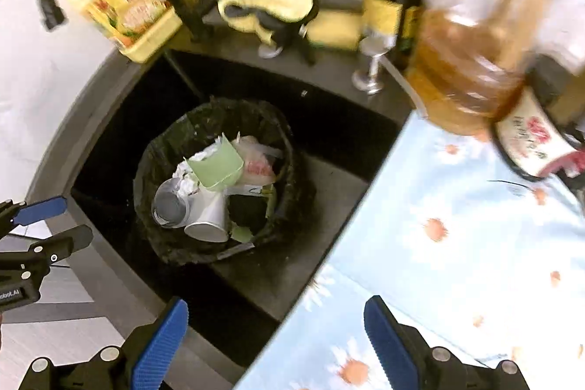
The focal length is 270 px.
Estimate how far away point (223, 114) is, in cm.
38.6
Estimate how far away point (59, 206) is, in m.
0.20
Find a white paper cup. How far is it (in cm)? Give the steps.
Pixel: (207, 214)
Opposite edges: (204, 241), (215, 192)
Apparent span = √((215 - 204)² + (241 - 192)²) = 50 px
Physical span ≈ 7.3 cm
Depth = focal length × physical span / apparent span = 270 × 7.3 / 50 = 39.4 cm
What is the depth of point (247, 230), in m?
0.40
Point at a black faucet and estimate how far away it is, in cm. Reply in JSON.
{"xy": [190, 15], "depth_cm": 28.5}
